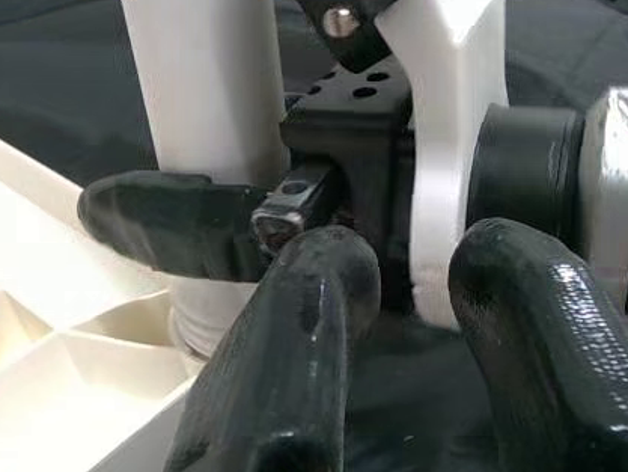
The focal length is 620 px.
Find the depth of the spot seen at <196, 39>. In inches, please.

5

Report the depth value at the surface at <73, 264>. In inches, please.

9

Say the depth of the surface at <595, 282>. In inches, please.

3

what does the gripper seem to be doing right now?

gripping or handling a small mechanical part

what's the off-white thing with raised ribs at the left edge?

It looks like a rigid molded piece with ribs dividing it into sections.

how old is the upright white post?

can't tell from the photo

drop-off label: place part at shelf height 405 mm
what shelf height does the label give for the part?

405 mm

